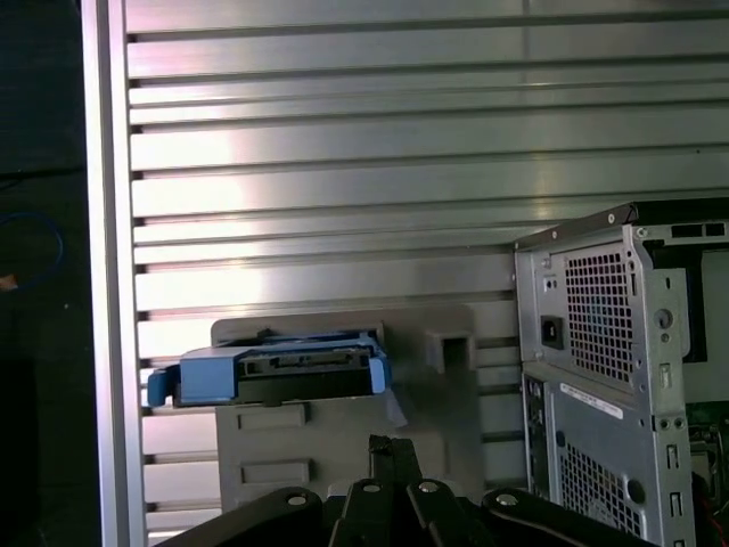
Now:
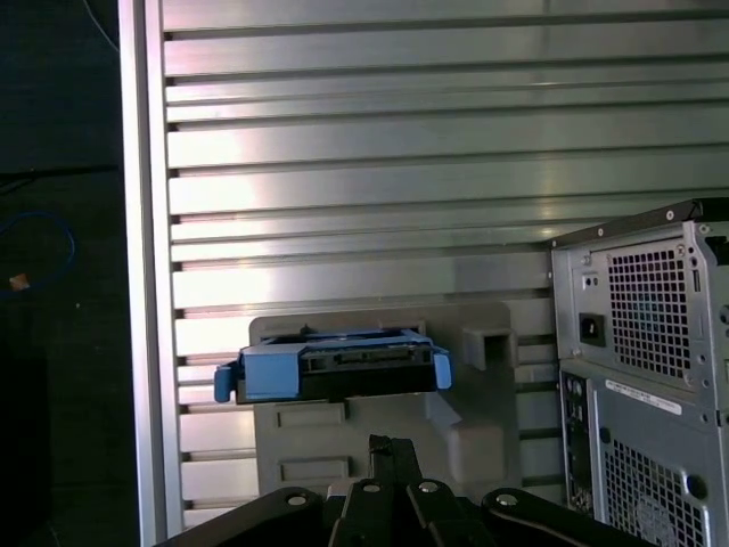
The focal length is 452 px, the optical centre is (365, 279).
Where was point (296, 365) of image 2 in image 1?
[232, 369]
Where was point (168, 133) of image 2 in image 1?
[131, 136]
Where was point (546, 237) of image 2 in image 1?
[511, 239]
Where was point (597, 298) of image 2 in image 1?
[556, 300]
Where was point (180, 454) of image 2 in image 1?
[143, 456]
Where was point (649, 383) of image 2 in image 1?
[599, 387]
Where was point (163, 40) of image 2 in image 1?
[126, 42]
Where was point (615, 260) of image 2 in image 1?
[571, 263]
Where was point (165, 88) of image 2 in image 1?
[129, 90]
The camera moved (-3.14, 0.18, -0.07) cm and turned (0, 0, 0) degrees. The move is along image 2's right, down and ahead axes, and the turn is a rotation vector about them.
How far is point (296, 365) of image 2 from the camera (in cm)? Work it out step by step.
Match in image 1: (232, 369)
Lens distortion: small
Corrected for the turn = (232, 369) rotated by (0, 0, 0) degrees = (232, 369)
Disparity in x = 232 - 296 = -64 px
Pixels from centre = 232 - 365 = -133 px
Depth = (focal length * move right - pixels from centre * move ahead) / disparity = (452 * (-3.14) - (-133) * (-0.07)) / (-64) = (-1419.28 - 9.31) / (-64) = -1428.59 / (-64) = 22.3 cm
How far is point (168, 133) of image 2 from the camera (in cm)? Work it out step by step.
Match in image 1: (131, 136)
Lens distortion: small
Corrected for the turn = (131, 136) rotated by (0, 0, 0) degrees = (131, 136)
Disparity in x = 131 - 168 = -37 px
Pixels from centre = 131 - 365 = -234 px
Depth = (focal length * move right - pixels from centre * move ahead) / disparity = (452 * (-3.14) - (-234) * (-0.07)) / (-37) = (-1419.28 - 16.38) / (-37) = -1435.66 / (-37) = 38.8 cm
